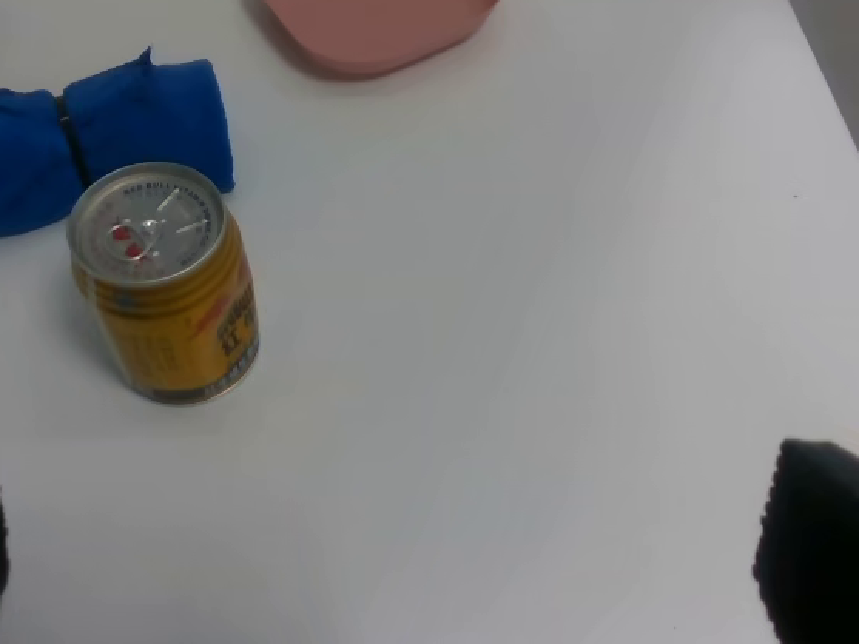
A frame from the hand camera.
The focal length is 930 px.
How far are you from the can at (158, 254)? Measure from the fingertips. Measure in centimetres. No need to be exact. Format: JSON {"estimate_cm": 25}
